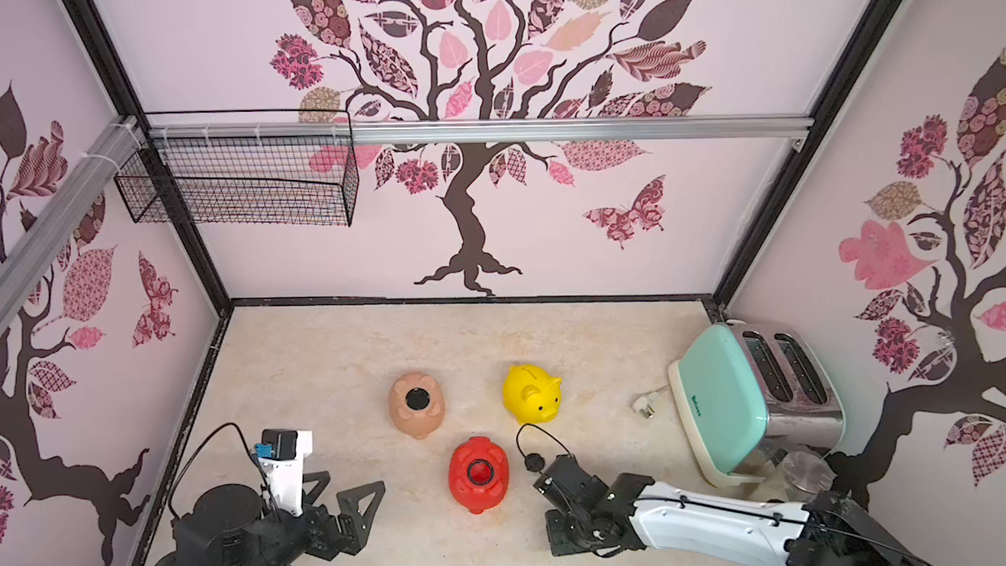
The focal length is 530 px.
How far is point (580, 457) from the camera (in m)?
0.981
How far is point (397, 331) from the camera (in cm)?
118.0
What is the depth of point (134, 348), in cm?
93.6
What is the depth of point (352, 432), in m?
1.012
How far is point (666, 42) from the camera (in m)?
0.861
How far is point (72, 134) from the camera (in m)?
0.762
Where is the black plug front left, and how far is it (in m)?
(417, 398), 0.951 m
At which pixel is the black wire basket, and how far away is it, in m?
(297, 183), 0.827 m
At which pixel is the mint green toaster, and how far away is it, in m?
(749, 397), 0.851 m
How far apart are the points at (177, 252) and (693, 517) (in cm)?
106.2
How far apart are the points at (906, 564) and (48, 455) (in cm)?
100.1
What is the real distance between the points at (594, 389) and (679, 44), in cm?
62.6
